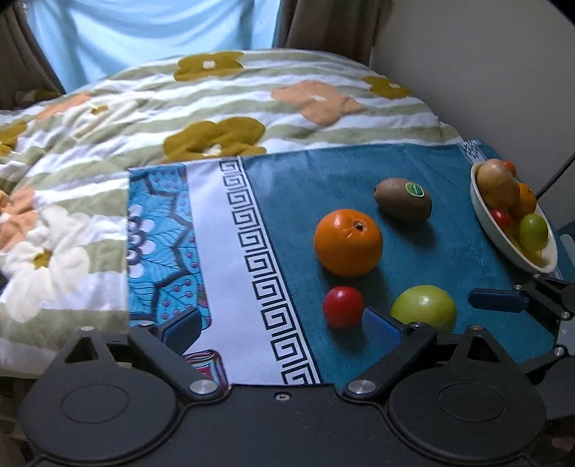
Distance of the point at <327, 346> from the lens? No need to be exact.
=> Its depth is about 0.19 meters.
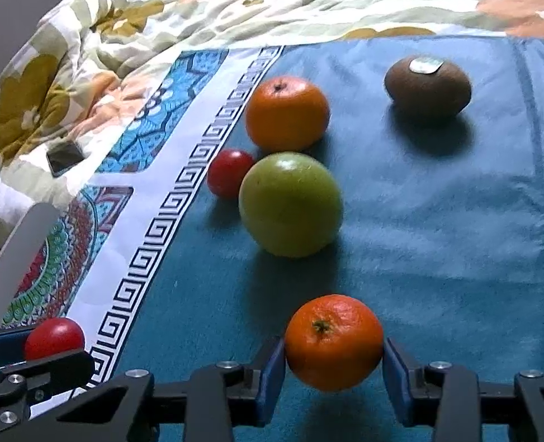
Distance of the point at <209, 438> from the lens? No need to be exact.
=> Its depth is about 0.07 meters.
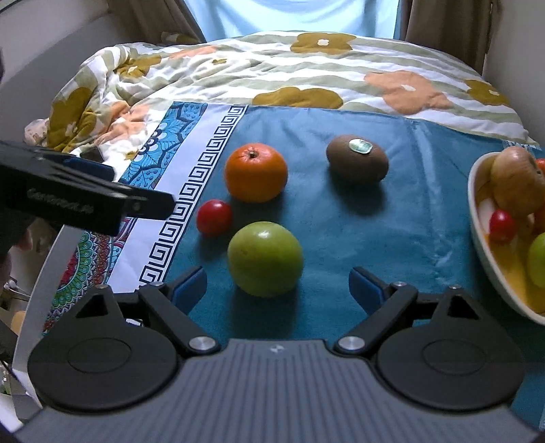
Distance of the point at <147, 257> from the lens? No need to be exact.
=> Its depth is about 0.22 meters.
